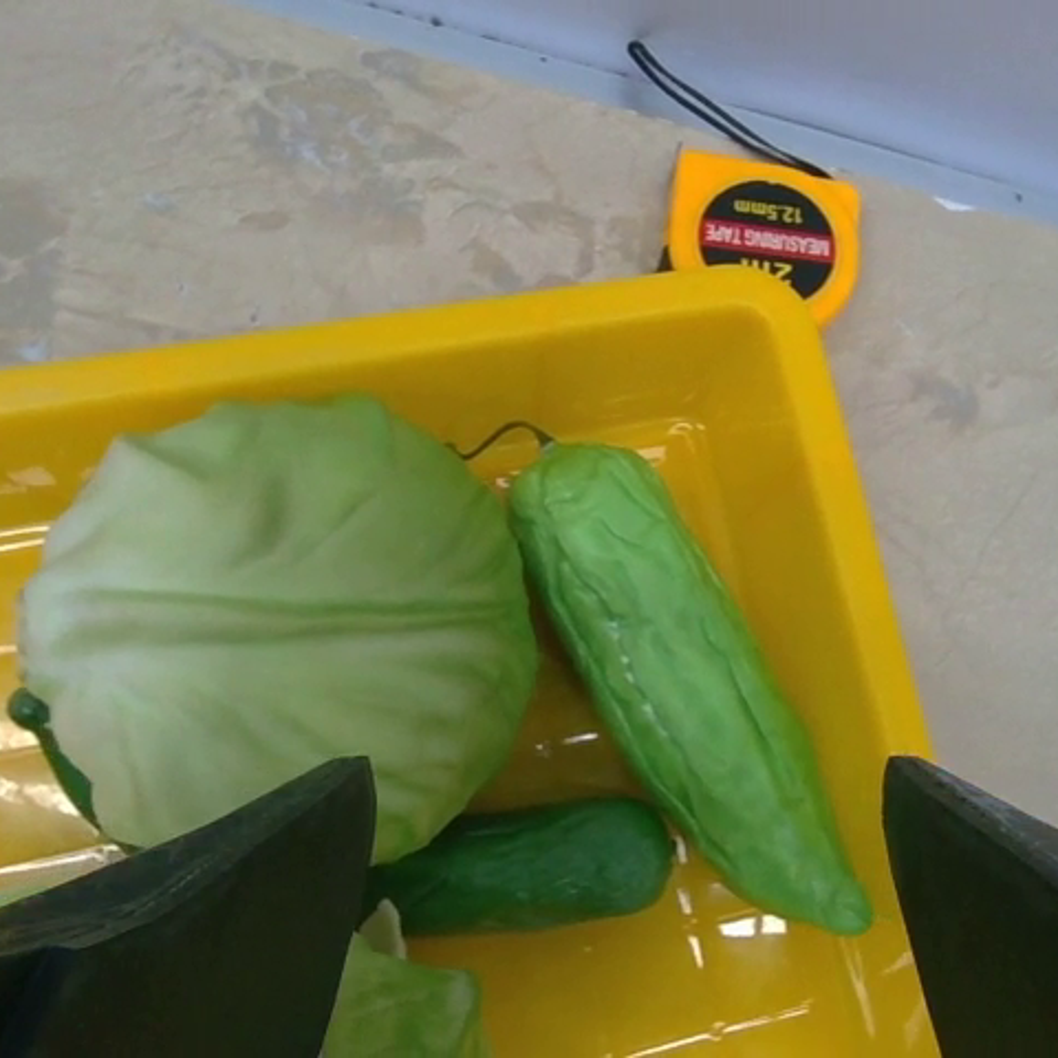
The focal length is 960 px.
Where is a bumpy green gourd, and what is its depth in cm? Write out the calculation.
Pixel: (679, 662)
Endpoints: (549, 446), (816, 926)
Span in the image = sqrt((816 - 549)^2 + (926 - 446)^2) = 549 px
True span: about 12.6 cm
Distance = focal length * true span / span in the image = 960 * 12.6 / 549 = 22.0 cm
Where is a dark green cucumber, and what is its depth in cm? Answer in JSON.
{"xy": [538, 865], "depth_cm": 21.5}
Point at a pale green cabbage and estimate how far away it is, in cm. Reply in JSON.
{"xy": [274, 609], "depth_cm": 16.2}
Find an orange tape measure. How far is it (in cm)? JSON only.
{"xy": [765, 221], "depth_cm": 27.4}
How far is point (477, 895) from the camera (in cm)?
21.3
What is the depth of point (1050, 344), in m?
0.301
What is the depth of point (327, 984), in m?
0.119
